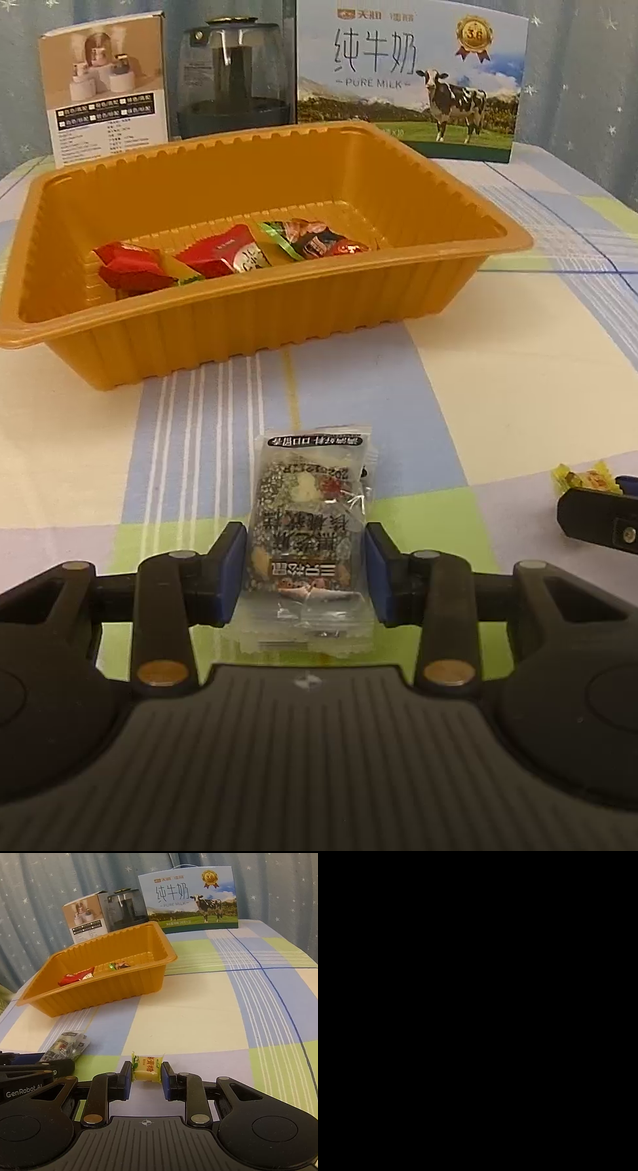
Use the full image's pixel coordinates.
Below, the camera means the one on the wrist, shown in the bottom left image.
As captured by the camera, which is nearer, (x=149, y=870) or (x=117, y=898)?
(x=117, y=898)

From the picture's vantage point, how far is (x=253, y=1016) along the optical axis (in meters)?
0.219

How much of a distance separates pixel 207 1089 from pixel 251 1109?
0.030 m

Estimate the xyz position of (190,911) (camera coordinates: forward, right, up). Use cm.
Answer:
(48.4, 9.6, 29.9)

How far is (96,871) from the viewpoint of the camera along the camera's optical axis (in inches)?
22.34

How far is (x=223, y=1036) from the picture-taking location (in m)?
0.204

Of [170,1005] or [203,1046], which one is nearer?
[203,1046]

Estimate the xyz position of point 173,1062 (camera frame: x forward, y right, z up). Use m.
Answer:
(0.192, 0.016, -0.054)

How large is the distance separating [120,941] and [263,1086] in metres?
0.390

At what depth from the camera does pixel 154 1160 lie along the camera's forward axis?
0.122 ft

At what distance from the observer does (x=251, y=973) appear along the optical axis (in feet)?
0.958

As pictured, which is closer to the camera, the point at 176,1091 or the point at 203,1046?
the point at 176,1091

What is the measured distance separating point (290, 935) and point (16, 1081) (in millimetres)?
969

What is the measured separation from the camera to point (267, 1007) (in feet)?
0.740

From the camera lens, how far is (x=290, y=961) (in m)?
0.302

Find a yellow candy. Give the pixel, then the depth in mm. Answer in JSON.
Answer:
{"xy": [147, 1069], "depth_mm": 135}

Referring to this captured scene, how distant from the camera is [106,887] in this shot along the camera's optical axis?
63.0 centimetres

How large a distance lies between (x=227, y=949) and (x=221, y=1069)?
30.3 cm
